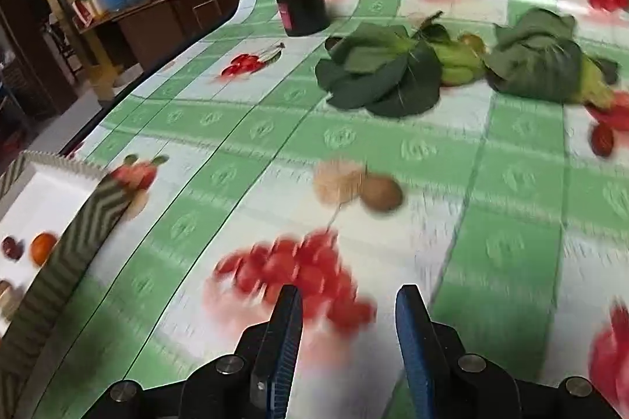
- After a 180-degree roll of the camera about its lens axis, is the brown ball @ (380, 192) pictured to the right or left of the small round brown fruit @ (600, 135)?
- Right
- If air were blown at the small round brown fruit @ (600, 135) from the photo's middle outward, which way would the small round brown fruit @ (600, 135) be pushed, right or left?
- Right
